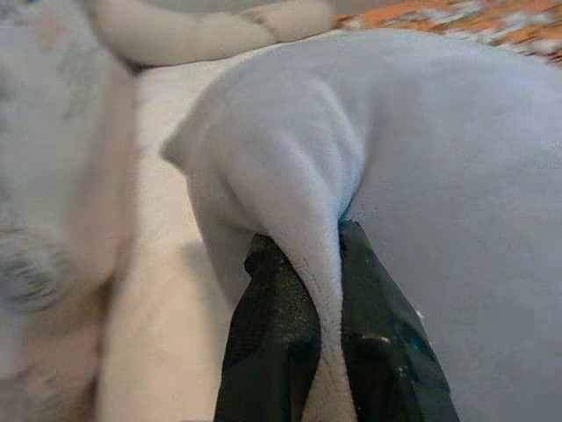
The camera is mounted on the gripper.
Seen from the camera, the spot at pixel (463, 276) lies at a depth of 9.3 cm.
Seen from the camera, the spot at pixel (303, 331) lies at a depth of 6.1 cm.
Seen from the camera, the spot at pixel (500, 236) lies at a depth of 9.7 cm.
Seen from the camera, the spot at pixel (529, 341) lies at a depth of 8.3 cm.
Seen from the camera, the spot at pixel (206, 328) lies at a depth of 34.2 cm.
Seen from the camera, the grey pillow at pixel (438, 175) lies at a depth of 10.9 cm.
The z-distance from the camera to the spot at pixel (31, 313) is 23.7 cm.
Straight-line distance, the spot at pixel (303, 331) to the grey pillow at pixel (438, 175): 7.2 cm.
